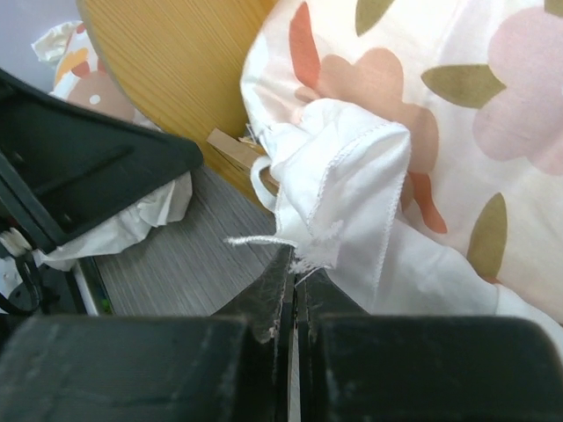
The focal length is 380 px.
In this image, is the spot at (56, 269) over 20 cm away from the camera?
yes
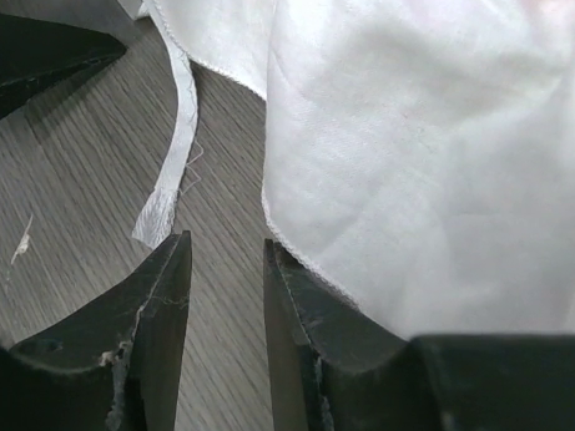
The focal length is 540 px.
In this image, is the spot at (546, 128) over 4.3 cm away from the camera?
yes
